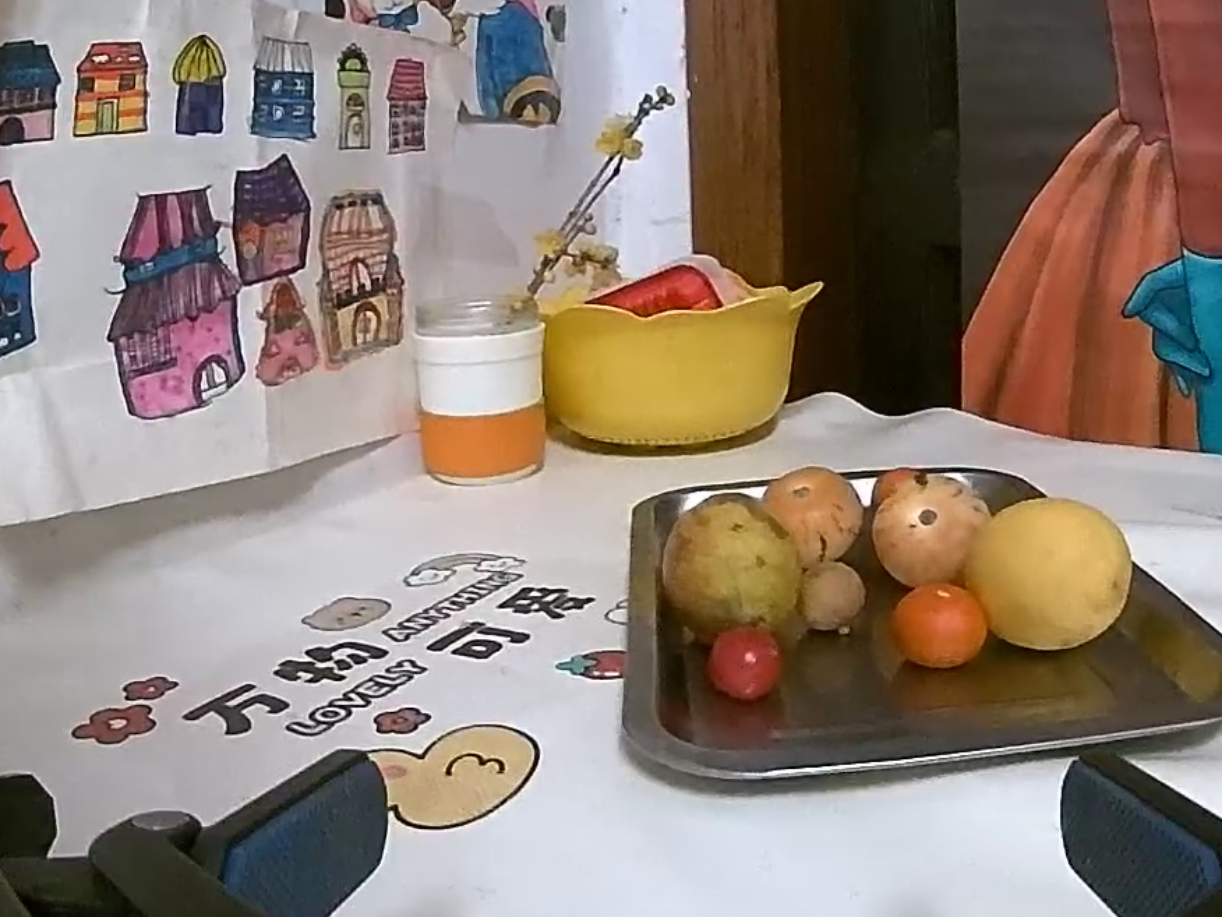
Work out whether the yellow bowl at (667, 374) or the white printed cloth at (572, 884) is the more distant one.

the yellow bowl

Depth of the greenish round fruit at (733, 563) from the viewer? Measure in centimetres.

around 37.3 centimetres

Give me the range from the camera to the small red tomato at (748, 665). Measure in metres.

around 0.343 metres

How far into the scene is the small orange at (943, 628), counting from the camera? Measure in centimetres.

around 36.0 centimetres

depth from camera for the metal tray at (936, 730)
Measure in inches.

around 11.6 inches

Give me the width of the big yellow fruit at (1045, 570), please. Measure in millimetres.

around 57 millimetres

